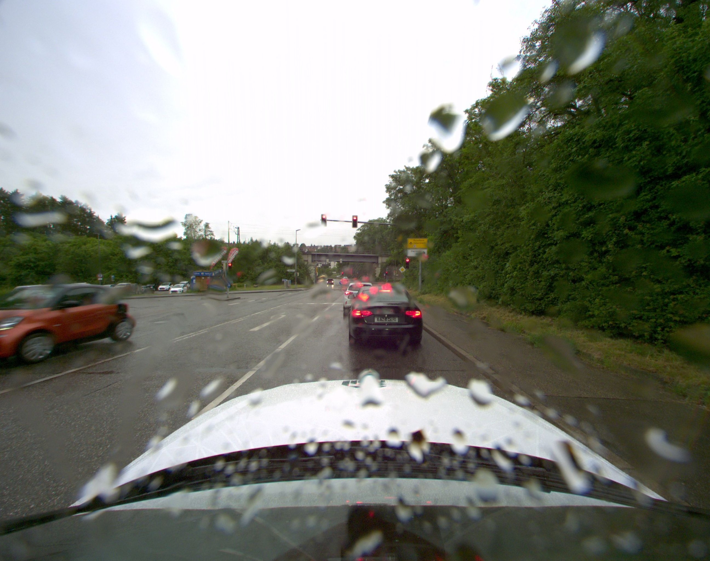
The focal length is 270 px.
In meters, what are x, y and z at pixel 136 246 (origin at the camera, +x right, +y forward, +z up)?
(-51.96, 61.88, 7.53)

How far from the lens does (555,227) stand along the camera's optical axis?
730 centimetres

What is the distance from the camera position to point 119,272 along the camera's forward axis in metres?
54.4

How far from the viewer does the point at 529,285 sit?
801 centimetres

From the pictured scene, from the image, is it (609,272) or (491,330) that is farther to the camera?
(491,330)

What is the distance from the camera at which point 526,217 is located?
828cm

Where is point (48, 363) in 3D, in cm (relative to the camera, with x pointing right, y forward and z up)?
(-653, 556, -174)

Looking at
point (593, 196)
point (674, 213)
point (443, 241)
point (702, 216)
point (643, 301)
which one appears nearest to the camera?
point (702, 216)

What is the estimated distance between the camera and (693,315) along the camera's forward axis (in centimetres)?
417

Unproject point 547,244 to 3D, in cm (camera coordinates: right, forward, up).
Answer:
(566, 800, 103)

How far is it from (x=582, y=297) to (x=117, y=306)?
11.5 metres

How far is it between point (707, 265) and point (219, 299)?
24231 millimetres

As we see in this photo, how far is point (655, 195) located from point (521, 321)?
4.23m

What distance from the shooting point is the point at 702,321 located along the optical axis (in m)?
4.11

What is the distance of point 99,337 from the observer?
645 centimetres

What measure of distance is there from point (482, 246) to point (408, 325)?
9.99 m

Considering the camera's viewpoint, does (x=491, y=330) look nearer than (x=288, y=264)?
Yes

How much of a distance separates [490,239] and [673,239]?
636cm

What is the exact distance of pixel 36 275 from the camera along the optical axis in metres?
49.5

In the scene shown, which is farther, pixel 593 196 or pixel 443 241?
pixel 443 241

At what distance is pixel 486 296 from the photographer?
11.3m

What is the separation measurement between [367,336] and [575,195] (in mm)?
5630

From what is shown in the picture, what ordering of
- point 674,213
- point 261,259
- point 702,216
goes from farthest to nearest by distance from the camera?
point 261,259 → point 674,213 → point 702,216
